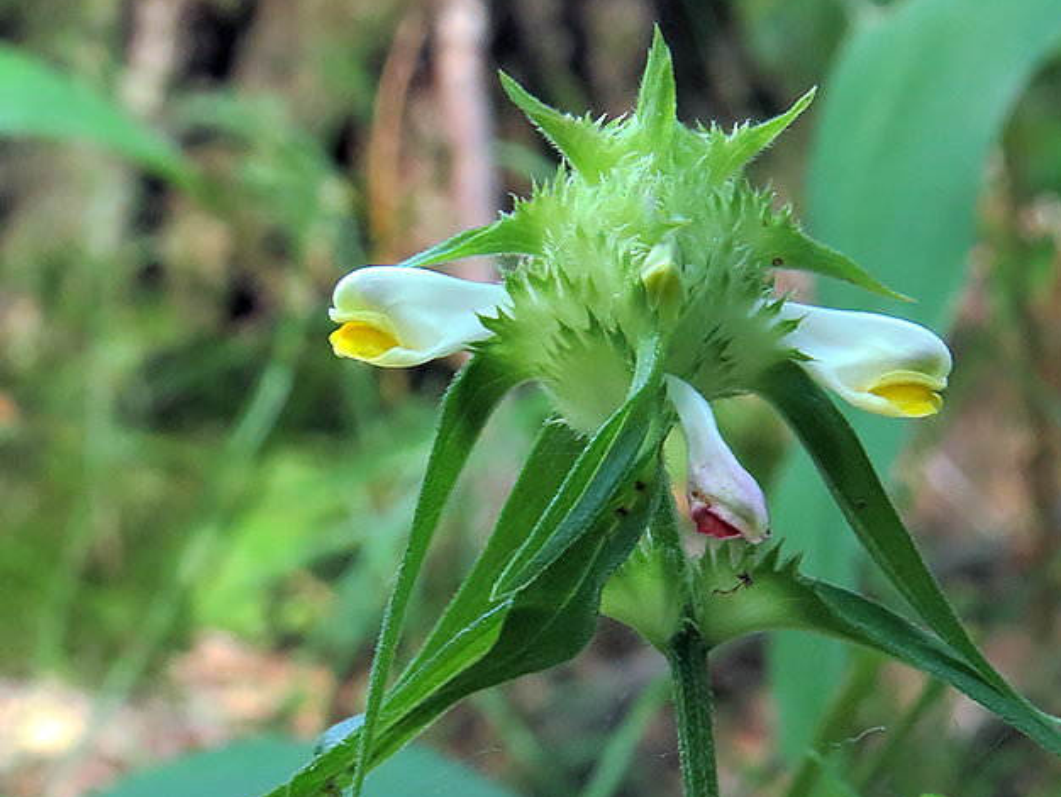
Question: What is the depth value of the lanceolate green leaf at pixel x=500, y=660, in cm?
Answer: 10.2 centimetres from the camera.

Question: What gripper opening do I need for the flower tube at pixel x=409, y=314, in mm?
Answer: Probably around 6 millimetres.

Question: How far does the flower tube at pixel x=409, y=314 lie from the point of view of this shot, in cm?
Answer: Its depth is about 11.7 centimetres.

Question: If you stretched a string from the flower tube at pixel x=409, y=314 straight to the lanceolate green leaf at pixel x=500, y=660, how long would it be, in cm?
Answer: Looks like 2.7 centimetres.

